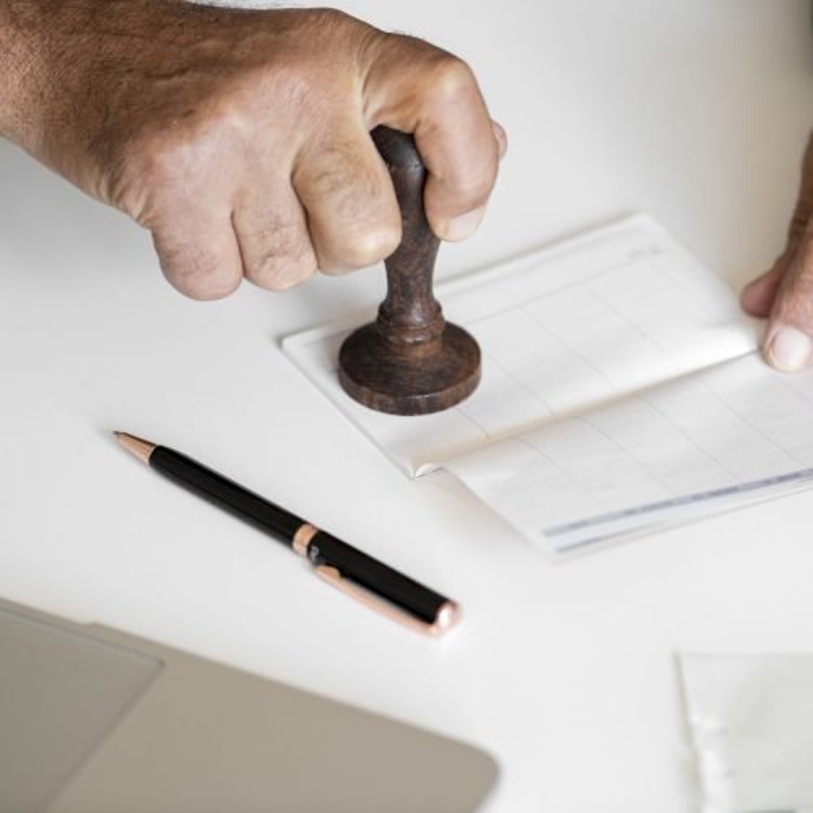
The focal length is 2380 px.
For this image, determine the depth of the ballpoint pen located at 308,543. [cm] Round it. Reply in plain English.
The camera sees the ballpoint pen located at 308,543 at a depth of 74 centimeters.
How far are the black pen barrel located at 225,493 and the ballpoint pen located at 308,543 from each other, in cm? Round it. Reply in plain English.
The straight-line distance between the black pen barrel located at 225,493 and the ballpoint pen located at 308,543 is 4 centimeters.
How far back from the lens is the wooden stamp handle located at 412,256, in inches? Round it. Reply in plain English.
The depth of the wooden stamp handle located at 412,256 is 32 inches.
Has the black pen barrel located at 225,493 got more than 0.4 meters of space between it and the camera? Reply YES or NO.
YES
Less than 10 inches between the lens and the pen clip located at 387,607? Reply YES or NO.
NO
